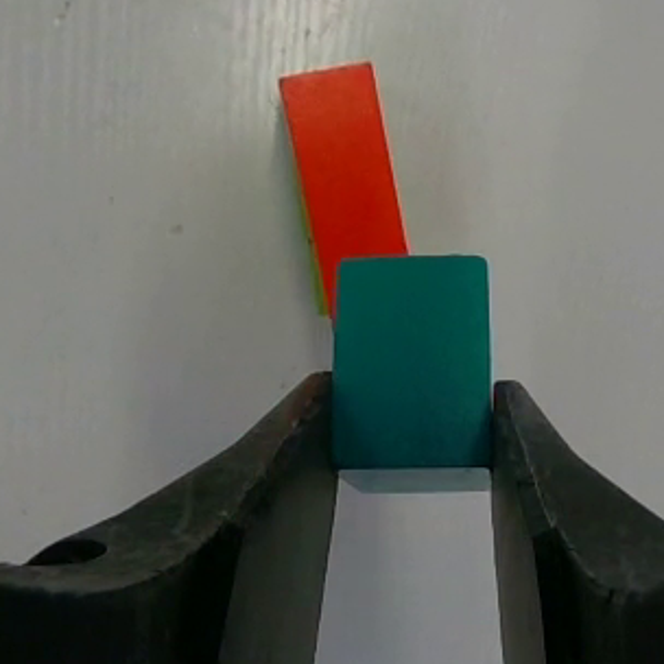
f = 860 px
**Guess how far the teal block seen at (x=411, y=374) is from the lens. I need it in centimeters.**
13.9 cm

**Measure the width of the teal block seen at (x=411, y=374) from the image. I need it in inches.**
1.0 in

